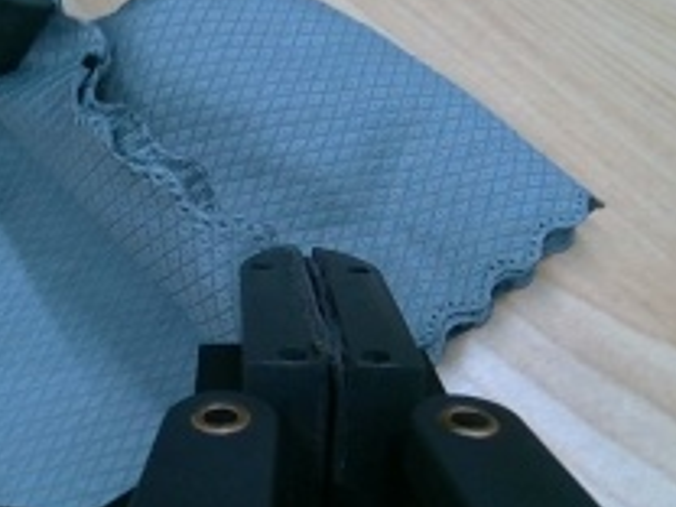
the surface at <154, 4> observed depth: 0.15 meters
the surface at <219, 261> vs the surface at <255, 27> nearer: The surface at <219, 261>
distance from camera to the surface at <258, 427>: 0.07 meters
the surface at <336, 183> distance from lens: 0.13 meters
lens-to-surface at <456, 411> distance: 0.07 meters
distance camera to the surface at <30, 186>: 0.15 meters
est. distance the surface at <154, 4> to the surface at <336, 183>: 0.06 meters
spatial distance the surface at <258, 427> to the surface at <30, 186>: 0.11 meters
